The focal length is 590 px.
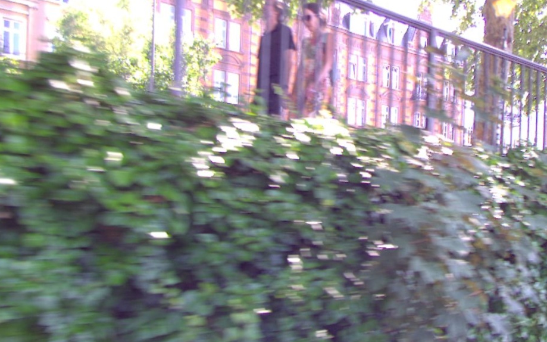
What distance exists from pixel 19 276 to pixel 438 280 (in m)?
2.06

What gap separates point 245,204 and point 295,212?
0.23 metres

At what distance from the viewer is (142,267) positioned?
97.2 inches

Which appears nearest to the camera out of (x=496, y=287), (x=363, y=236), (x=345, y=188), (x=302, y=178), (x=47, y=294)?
(x=47, y=294)

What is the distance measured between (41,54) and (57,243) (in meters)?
0.78

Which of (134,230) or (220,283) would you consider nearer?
(134,230)

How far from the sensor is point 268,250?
2.67 m

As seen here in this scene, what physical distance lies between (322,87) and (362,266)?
4.81 ft

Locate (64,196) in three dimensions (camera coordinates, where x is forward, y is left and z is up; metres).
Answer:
(2.34, 0.78, -0.10)

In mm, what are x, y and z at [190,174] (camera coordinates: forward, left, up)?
(2586, 349, -19)

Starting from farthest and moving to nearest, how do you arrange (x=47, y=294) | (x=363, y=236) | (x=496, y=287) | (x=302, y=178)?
1. (x=496, y=287)
2. (x=302, y=178)
3. (x=363, y=236)
4. (x=47, y=294)

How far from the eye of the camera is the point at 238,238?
8.58 feet

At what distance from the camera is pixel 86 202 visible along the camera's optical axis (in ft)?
7.89

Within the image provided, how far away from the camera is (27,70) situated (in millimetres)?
2606

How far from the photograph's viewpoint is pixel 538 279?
12.7 ft

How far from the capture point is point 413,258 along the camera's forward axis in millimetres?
2299

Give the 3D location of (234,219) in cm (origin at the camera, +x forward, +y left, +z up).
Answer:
(263, 17, -21)

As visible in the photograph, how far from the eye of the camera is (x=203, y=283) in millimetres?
2601

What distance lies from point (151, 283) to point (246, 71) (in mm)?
1436

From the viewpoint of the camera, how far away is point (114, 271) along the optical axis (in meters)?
2.43

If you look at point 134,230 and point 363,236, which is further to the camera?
point 363,236

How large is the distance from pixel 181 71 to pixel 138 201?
89cm

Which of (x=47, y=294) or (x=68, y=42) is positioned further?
(x=68, y=42)
